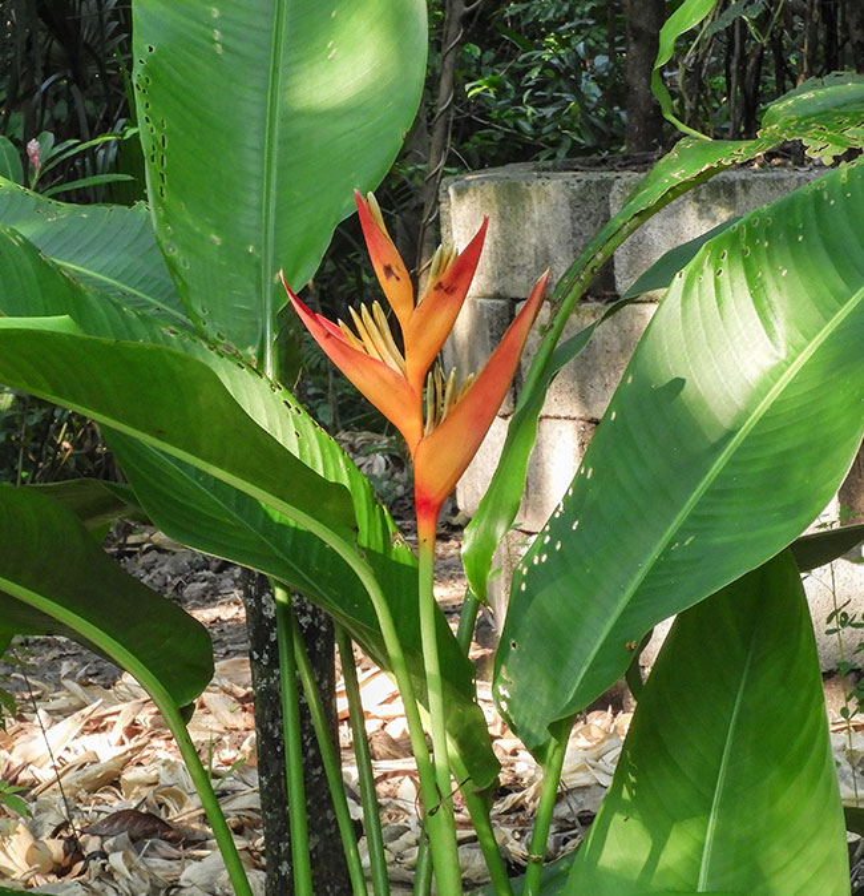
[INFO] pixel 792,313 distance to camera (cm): 106.4
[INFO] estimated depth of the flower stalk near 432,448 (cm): 98.2
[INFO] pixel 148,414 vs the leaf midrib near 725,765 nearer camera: pixel 148,414
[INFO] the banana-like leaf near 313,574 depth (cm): 109.5
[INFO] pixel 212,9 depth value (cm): 119.7
